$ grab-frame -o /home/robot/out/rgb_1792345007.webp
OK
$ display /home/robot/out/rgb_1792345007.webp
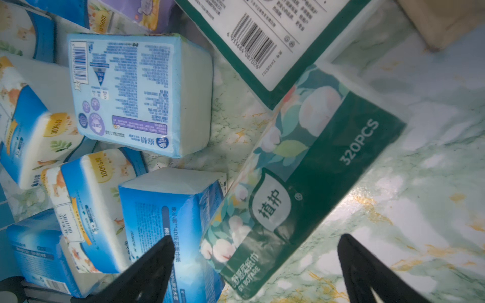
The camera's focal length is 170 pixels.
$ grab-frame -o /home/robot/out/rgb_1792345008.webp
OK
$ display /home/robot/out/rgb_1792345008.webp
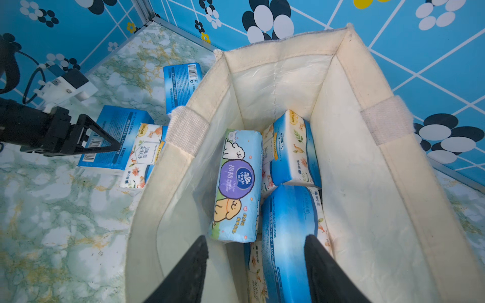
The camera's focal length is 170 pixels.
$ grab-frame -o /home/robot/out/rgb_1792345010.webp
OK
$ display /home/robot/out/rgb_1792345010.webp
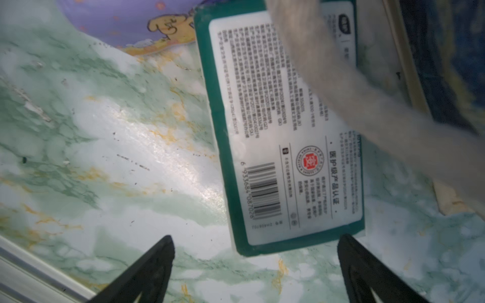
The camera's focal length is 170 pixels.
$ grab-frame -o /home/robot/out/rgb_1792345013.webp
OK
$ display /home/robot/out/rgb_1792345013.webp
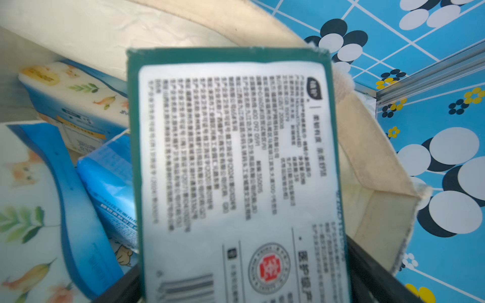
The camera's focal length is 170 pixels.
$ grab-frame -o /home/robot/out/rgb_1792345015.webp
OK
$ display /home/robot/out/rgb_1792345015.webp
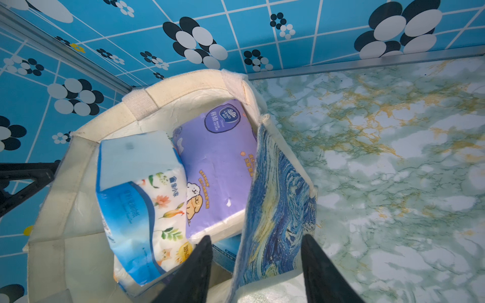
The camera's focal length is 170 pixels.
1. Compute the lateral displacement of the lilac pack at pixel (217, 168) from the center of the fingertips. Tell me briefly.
Probably 3.4cm left.
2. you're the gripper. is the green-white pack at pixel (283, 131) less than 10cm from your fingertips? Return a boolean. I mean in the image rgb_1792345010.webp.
true
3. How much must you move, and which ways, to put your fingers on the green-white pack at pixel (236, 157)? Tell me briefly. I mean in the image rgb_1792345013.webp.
Roughly 0.6cm left, 5.7cm up and 0.8cm back.
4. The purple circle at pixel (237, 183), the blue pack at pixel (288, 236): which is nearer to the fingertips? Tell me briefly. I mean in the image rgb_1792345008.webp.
Nearer: the purple circle
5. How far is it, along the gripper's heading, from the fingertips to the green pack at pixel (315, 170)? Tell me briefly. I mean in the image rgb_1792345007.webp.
Close to 1.1cm.
